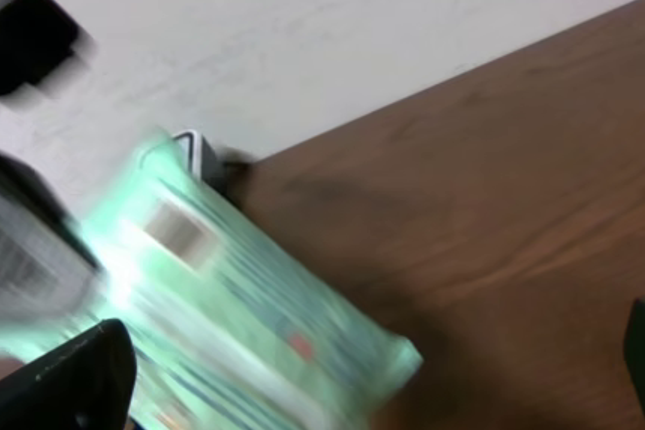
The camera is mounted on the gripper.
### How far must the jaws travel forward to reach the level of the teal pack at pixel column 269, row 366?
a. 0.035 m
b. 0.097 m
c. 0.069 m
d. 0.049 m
a

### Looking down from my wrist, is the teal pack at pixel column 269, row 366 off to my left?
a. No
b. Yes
b

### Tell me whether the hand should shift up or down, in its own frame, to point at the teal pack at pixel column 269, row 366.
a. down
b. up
a

